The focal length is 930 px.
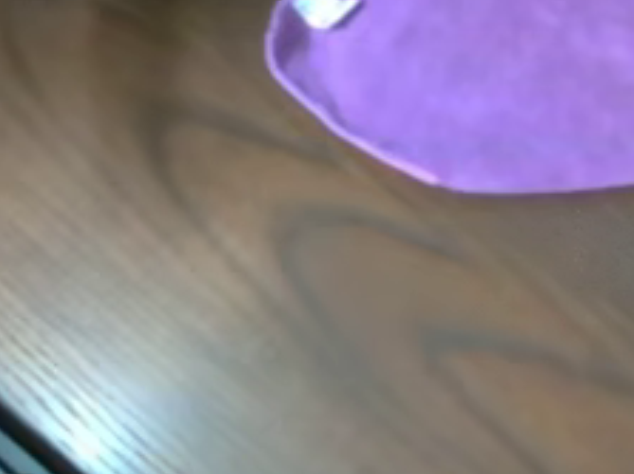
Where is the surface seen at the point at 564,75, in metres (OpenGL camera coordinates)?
(0.133, 0.086, -0.488)

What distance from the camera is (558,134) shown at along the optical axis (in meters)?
0.480

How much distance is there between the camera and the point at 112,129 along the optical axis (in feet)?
1.703

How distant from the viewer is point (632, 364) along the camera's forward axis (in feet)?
1.451

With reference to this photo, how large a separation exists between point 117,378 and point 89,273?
0.058 meters

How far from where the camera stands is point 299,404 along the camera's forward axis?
0.462 m

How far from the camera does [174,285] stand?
1.605 feet

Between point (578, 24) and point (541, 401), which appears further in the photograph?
point (578, 24)

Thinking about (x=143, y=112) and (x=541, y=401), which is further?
(x=143, y=112)

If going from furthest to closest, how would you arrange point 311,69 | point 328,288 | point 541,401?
1. point 311,69
2. point 328,288
3. point 541,401

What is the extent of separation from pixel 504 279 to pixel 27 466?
249 millimetres

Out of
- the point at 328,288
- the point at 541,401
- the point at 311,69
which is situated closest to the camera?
the point at 541,401

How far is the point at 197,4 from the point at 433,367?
0.784ft

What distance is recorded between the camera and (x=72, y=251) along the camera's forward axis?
0.503 meters

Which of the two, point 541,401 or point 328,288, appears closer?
point 541,401

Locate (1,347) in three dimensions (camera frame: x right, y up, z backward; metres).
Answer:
(-0.158, -0.058, -0.494)

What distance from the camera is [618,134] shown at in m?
0.475

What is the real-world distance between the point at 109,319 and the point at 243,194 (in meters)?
0.093

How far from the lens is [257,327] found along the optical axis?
476 mm

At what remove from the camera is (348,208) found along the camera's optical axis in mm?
487

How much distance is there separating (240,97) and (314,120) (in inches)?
1.66

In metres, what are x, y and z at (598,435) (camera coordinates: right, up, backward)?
(0.139, -0.098, -0.435)

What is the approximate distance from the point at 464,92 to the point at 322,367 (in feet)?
0.538
